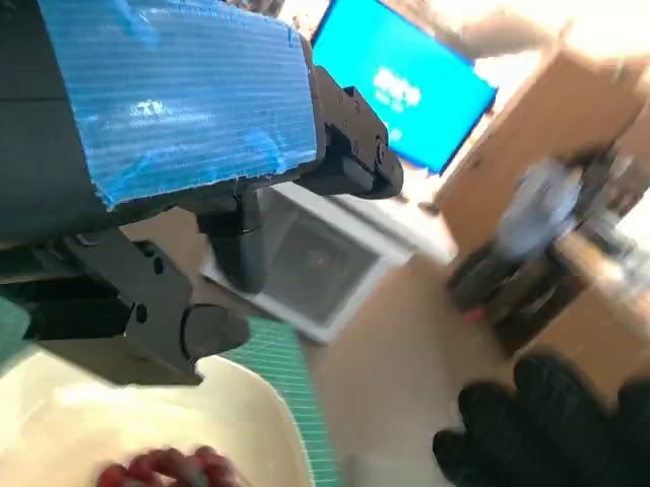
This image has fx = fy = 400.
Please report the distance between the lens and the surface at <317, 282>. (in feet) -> The surface at <317, 282> appears at a camera distance of 6 feet.
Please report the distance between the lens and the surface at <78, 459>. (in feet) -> The surface at <78, 459> appears at a camera distance of 1 foot.
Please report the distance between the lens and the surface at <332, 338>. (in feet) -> The surface at <332, 338> appears at a camera distance of 6 feet.
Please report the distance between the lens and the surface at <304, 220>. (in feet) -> The surface at <304, 220> appears at a camera distance of 5 feet.
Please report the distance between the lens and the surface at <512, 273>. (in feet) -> The surface at <512, 273> appears at a camera distance of 10 feet.
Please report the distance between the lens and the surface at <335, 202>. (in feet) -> The surface at <335, 202> appears at a camera distance of 4 feet.
